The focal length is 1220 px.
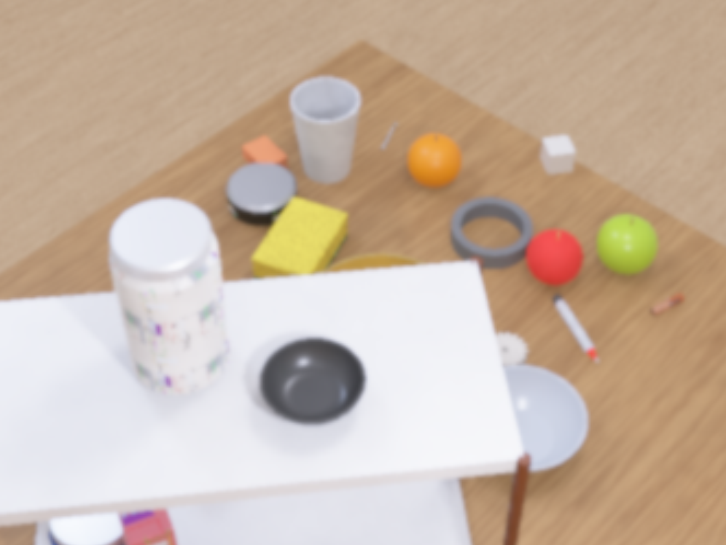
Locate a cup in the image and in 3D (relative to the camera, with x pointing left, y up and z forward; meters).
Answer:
(326, 138), at (0.043, 0.160, 1.464)

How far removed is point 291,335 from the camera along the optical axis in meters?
0.950

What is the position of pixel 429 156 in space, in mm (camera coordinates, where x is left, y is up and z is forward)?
(-81, 141, 1481)

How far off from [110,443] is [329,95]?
0.725 metres

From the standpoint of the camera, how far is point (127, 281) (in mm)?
827

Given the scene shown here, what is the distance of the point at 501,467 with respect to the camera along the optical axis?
0.880 meters

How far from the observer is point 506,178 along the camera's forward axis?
1537 millimetres

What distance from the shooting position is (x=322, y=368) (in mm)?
922

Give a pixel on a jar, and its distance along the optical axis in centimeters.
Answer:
(169,296), 82.6 centimeters

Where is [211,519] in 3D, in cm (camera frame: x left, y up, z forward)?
(14.6, -23.8, 119.4)

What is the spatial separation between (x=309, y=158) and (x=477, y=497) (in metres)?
0.493

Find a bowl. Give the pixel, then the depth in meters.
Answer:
[313,381], 0.916 meters

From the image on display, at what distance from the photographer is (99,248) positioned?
145.6 centimetres

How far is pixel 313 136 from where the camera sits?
4.804ft

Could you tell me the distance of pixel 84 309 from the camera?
0.969m
